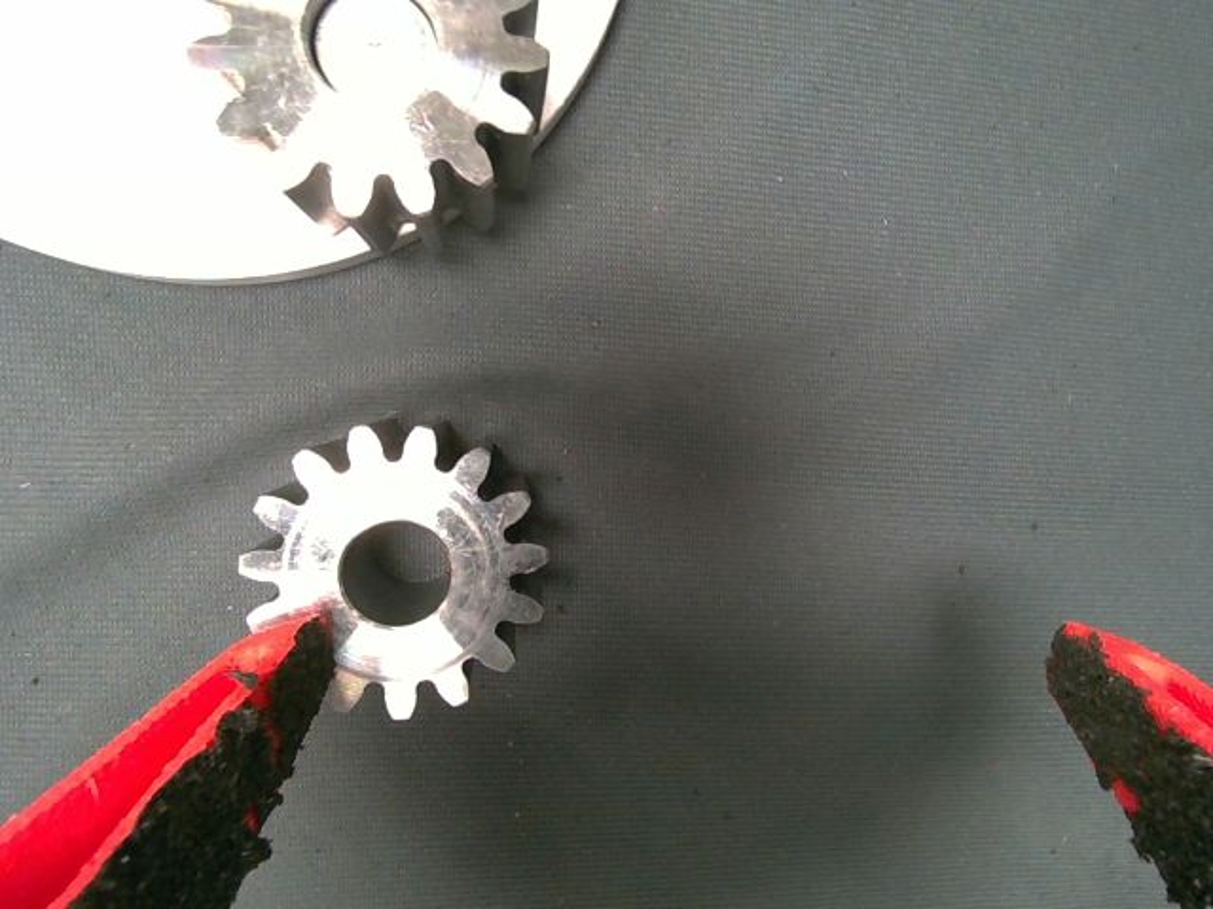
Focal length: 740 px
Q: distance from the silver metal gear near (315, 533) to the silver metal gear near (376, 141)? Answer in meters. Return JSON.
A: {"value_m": 0.055}
